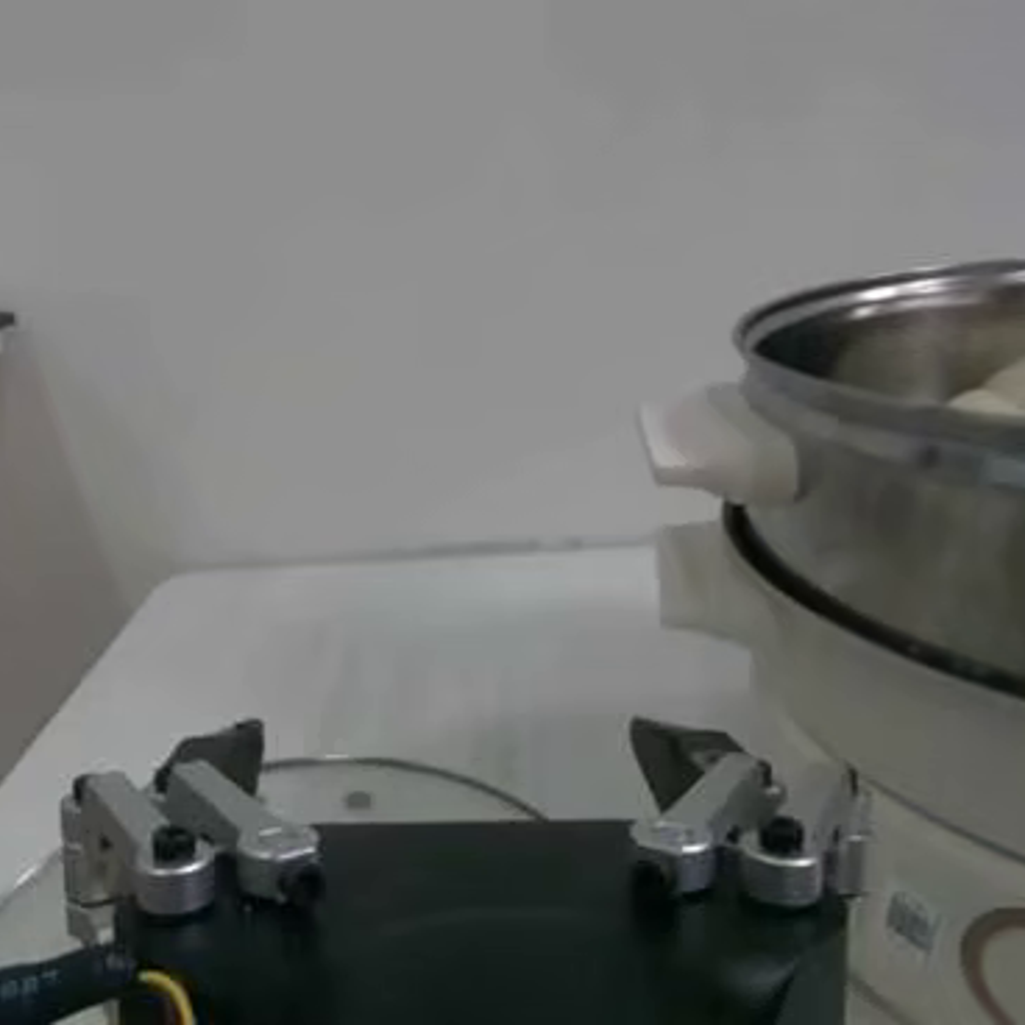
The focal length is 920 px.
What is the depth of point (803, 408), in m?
0.276
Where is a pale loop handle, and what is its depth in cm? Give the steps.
Location: (717, 449)
Edges: (647, 445), (795, 445)
Apparent size = 795 - 647 = 148 px
Real size ≈ 4.9 cm
Depth = focal length · real size / apparent size = 920 · 4.9 / 148 = 30.5 cm
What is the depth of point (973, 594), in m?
0.237
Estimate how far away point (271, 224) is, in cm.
64.5
